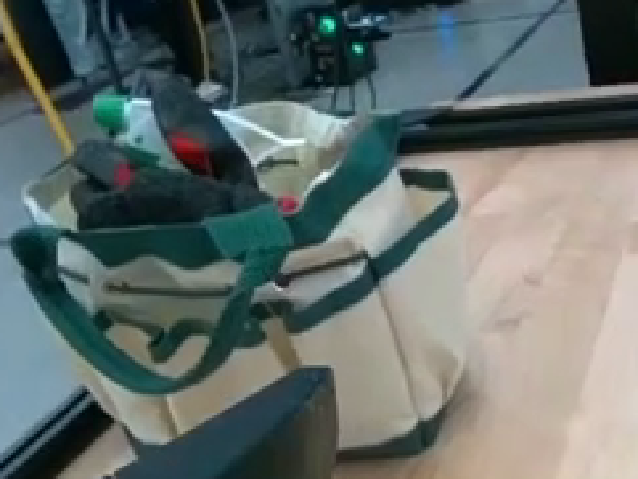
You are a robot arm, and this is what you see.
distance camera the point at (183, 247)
roughly 32.0 cm
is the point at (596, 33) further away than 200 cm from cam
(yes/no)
no
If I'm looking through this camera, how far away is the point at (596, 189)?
roughly 62.6 cm
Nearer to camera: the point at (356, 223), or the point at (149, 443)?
the point at (356, 223)
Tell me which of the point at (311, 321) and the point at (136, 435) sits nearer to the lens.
the point at (311, 321)
